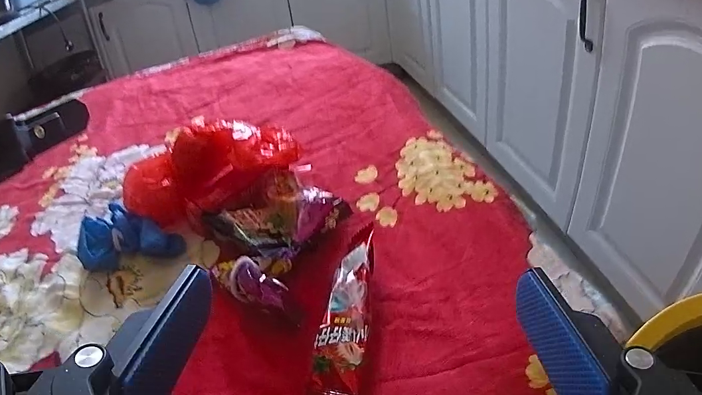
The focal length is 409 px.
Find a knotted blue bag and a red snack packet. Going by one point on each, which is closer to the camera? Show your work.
Knotted blue bag: at (122, 239), depth ≈ 26.5 cm
Red snack packet: at (344, 331), depth ≈ 19.1 cm
Comparison: 19.1 < 26.5
Answer: red snack packet
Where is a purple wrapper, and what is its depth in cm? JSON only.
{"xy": [262, 286], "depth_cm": 19.2}
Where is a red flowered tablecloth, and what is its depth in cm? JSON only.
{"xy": [421, 245], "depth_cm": 25.5}
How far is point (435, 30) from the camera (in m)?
1.310
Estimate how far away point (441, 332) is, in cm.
20.0
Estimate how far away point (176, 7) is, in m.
1.453
